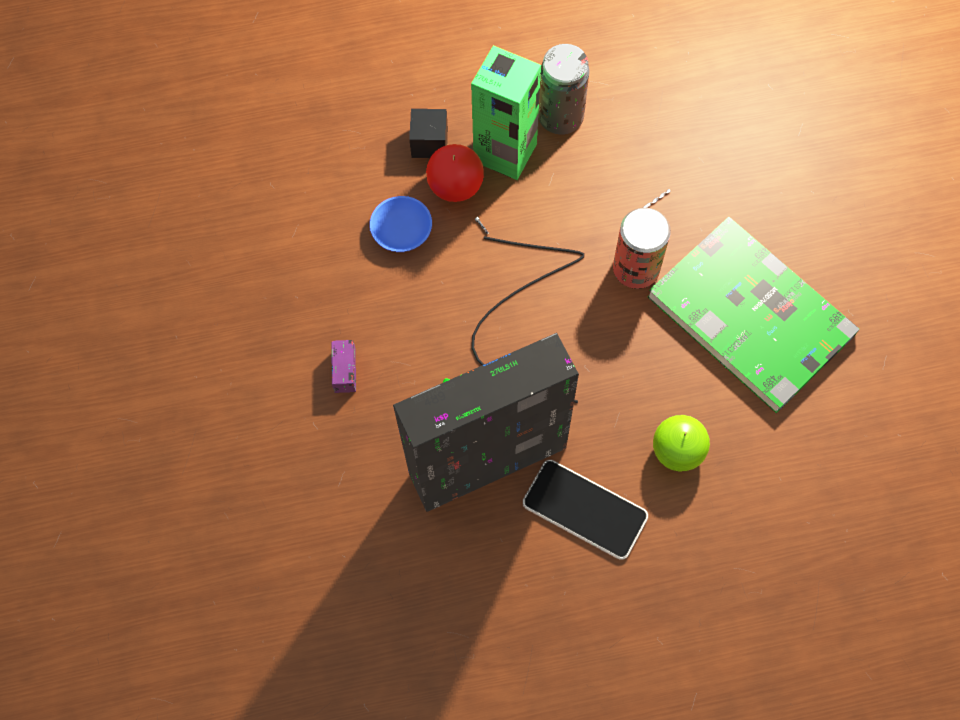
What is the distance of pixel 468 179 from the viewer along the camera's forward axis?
1.75 meters

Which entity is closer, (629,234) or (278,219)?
(629,234)

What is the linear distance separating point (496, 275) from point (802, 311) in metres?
0.42

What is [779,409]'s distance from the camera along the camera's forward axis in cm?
168.8

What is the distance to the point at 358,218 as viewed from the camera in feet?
5.91

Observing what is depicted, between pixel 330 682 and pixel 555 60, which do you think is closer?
pixel 330 682

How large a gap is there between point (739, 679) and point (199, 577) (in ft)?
2.27

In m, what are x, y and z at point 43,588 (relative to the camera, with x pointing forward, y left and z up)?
(1.614, 0.558, -0.292)

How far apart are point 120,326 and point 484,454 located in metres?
0.57

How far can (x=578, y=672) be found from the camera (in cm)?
156.7

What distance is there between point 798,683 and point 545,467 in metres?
0.41

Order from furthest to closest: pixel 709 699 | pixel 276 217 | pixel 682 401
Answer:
pixel 276 217, pixel 682 401, pixel 709 699

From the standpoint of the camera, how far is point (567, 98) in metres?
1.75

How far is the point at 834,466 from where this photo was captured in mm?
1659

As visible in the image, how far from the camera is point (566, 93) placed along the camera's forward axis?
1740mm

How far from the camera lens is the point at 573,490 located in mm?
1643

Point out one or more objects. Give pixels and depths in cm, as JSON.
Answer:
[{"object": "bowl", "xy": [401, 223], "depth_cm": 179.3}, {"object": "book", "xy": [752, 314], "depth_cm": 171.3}]

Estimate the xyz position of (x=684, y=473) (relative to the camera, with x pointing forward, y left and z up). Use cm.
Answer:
(165.8, -26.8, -14.9)
